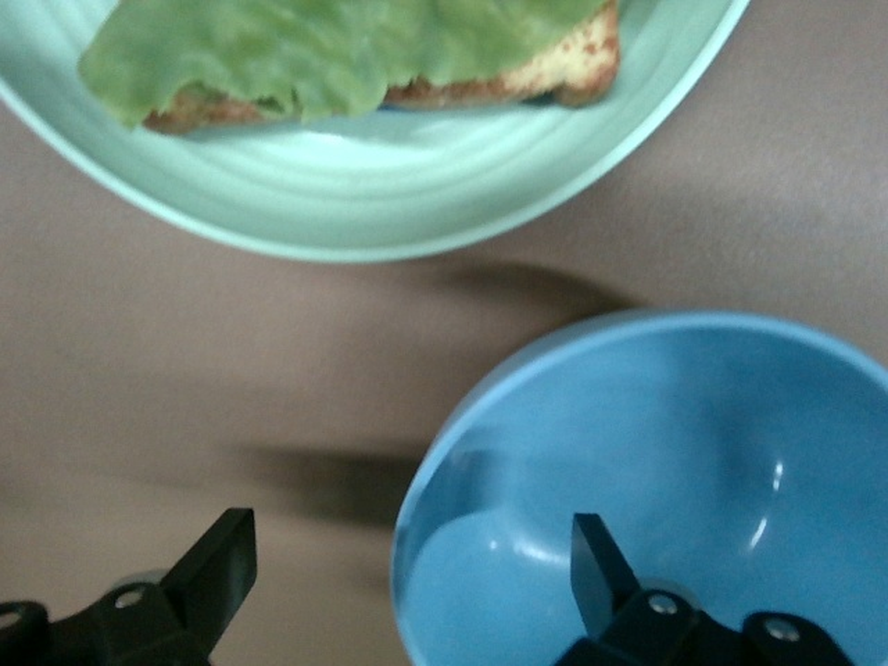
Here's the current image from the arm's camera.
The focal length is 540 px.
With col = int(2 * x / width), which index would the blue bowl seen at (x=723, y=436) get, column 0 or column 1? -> Column 1.
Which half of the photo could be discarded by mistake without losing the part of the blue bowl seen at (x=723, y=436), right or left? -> Left.
